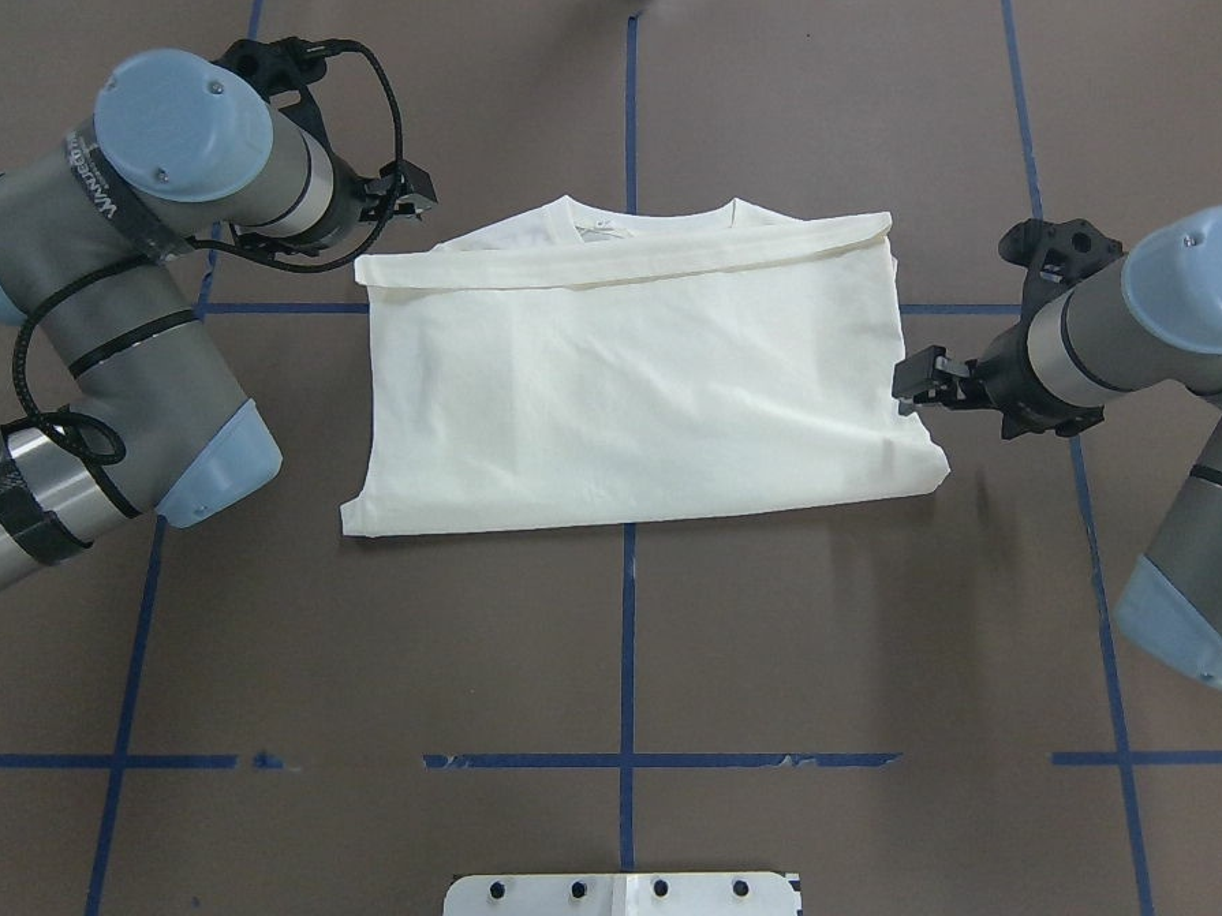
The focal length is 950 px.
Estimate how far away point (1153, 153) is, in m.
0.973
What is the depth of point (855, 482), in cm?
81.2
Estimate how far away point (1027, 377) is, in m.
0.641
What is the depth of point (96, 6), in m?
1.024
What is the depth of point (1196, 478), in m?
0.555
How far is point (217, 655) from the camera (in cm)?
78.7
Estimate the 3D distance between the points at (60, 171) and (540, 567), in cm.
45.5
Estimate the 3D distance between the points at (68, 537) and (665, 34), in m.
0.761
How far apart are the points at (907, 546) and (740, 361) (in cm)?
22.0
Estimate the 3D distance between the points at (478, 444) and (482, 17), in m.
0.494
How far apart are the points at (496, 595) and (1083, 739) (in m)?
0.489
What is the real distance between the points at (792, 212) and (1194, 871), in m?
0.649
